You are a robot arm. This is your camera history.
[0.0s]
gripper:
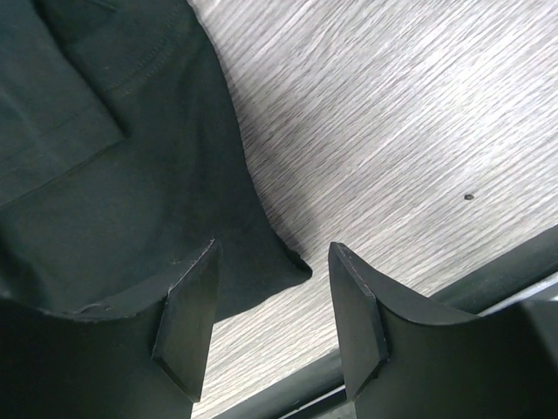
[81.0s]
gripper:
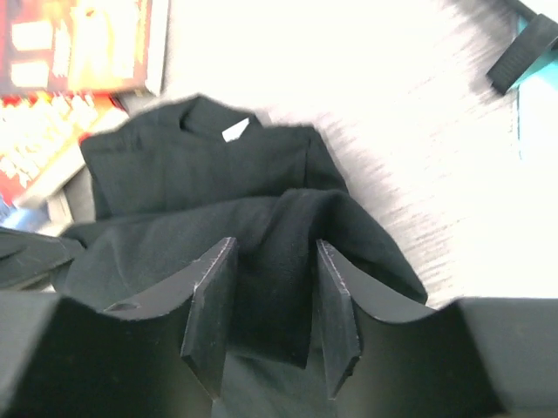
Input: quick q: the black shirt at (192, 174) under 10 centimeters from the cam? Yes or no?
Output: no
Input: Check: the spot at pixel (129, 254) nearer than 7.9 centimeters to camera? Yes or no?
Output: no
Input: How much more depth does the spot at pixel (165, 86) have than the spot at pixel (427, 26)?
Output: The spot at pixel (165, 86) is 8 centimeters farther back.
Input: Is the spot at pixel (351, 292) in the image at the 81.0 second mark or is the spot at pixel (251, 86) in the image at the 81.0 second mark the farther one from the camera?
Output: The spot at pixel (251, 86) in the image at the 81.0 second mark is the farther one.
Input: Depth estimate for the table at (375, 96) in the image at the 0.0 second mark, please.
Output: Close to 15 centimeters.
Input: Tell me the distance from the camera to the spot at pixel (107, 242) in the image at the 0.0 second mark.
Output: Depth: 20 centimeters.
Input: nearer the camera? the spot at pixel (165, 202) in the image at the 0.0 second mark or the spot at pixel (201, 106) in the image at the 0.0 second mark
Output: It's the spot at pixel (201, 106) in the image at the 0.0 second mark.
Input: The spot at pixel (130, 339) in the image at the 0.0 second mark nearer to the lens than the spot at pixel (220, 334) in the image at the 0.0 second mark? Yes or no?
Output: yes
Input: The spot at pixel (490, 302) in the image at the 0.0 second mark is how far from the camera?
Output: Maybe 20 centimeters.
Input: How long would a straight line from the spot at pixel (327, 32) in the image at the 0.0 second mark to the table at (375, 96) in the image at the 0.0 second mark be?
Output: Around 3 centimeters.
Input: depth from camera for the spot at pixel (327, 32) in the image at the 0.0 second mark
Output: Approximately 15 centimeters.
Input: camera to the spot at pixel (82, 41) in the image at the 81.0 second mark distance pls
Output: I'd say 28 centimeters.
